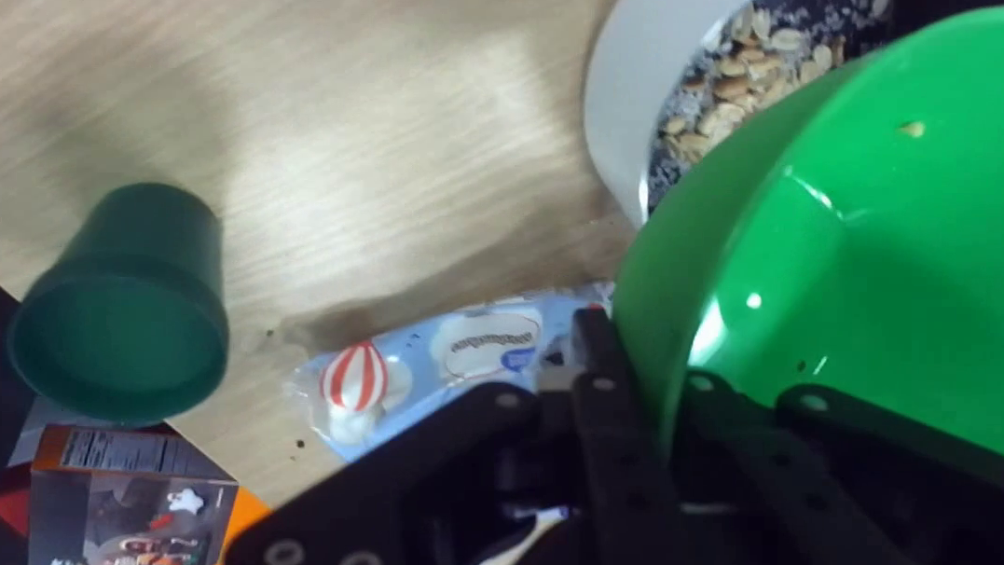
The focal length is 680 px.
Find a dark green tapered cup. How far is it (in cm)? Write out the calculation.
Pixel: (118, 328)
Opposite edges: (68, 406), (217, 219)
Size in the image = sqrt((217 - 68)**2 + (406 - 219)**2) = 239 px
True size ~ 9.7 cm
Distance = focal length * true size / size in the image = 680 * 9.7 / 239 = 27.6 cm
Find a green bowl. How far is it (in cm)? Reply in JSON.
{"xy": [856, 261], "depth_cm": 21.4}
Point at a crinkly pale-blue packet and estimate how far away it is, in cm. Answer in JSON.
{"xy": [376, 384], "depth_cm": 35.4}
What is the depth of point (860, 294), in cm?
21.6
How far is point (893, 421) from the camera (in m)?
0.12
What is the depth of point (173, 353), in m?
0.29
